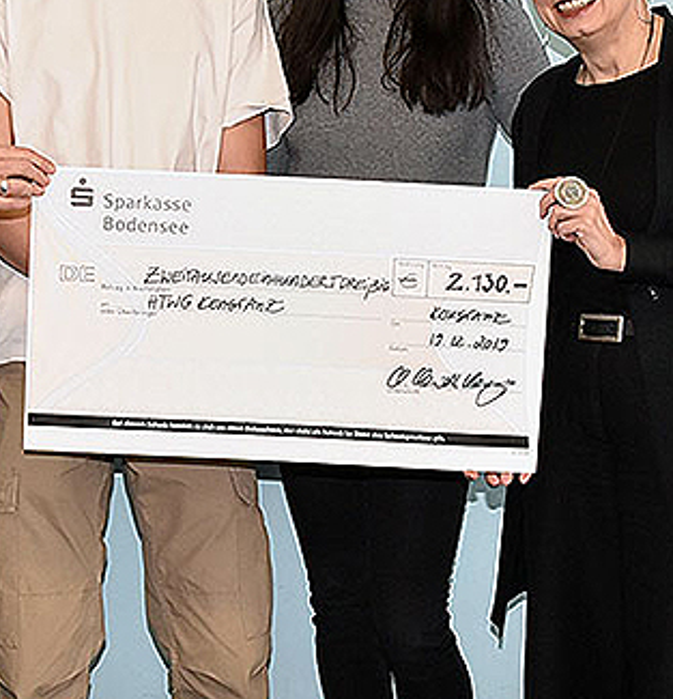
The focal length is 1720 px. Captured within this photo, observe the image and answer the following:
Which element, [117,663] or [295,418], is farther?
[117,663]

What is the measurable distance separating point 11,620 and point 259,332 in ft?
1.84

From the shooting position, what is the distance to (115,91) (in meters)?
2.44

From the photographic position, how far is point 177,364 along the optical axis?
7.89ft

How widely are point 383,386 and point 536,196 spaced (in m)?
0.34

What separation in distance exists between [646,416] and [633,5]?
56cm

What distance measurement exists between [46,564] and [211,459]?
298mm

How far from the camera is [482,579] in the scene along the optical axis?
3.08 meters

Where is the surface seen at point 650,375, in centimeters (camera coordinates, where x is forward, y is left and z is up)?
(235, -42, -4)

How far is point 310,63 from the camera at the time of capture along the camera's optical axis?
2.60 m

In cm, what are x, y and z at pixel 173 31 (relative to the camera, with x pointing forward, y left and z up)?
(247, 24, 46)

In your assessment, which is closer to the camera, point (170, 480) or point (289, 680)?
point (170, 480)

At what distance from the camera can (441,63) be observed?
2577mm

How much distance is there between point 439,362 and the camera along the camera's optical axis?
242 centimetres

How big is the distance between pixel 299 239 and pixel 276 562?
82 centimetres

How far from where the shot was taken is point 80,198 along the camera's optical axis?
7.71 feet

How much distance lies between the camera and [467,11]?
260cm

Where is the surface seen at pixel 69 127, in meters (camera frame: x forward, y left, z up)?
(2.45, 0.38, 0.32)

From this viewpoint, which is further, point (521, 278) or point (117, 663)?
point (117, 663)

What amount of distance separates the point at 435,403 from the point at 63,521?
578mm

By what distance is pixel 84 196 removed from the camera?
2347mm
